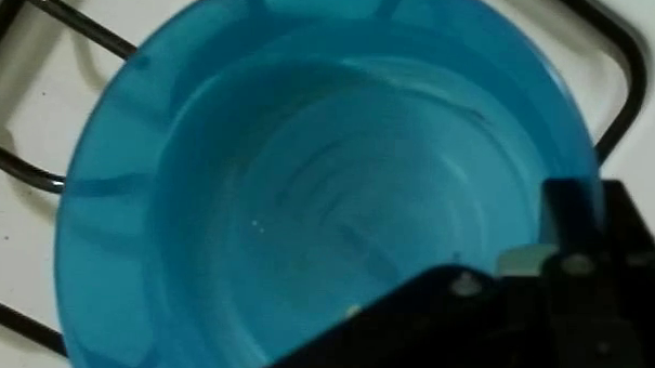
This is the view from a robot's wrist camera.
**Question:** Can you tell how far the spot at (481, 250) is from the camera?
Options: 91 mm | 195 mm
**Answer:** 195 mm

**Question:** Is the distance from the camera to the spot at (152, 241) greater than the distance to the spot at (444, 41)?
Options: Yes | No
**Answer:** Yes

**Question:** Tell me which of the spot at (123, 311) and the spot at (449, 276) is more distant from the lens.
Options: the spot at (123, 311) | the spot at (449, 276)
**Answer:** the spot at (123, 311)

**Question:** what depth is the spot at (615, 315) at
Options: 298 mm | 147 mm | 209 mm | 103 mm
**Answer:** 103 mm

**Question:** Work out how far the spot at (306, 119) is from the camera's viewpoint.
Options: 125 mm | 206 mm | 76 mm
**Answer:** 206 mm

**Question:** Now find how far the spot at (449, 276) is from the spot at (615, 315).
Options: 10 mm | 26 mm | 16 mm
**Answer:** 26 mm

